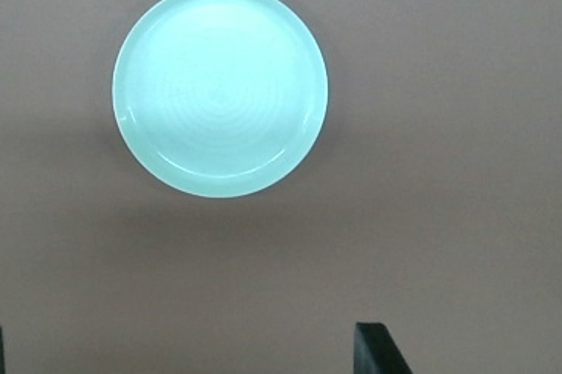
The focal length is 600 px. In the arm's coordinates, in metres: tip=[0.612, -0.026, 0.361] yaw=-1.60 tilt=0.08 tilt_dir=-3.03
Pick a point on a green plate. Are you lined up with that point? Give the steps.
Green plate: pixel (221, 89)
Going straight down, the gripper lands at: (200, 114)
Gap right in the image ≈ 0.019 m
Gap up in the image ≈ 0.022 m
Image right, in the arm's axes = (cos(yaw), sin(yaw)) = (cos(-1.60), sin(-1.60)) = (-0.029, -1.000)
Image up, in the arm's axes = (-sin(yaw), cos(yaw)) = (1.000, -0.029)
Move = gap right × image right + gap up × image up = 0.019 × (-0.029, -1.000) + 0.022 × (1.000, -0.029) = (0.021, -0.020) m
New position = tip + move = (0.612, -0.026) + (0.021, -0.020) = (0.633, -0.046) m
Distance to move = √(0.021² + (-0.020)²) = 0.029 m
Lined up (within 0.02 m)? 0.029 ≥ 0.02, so no
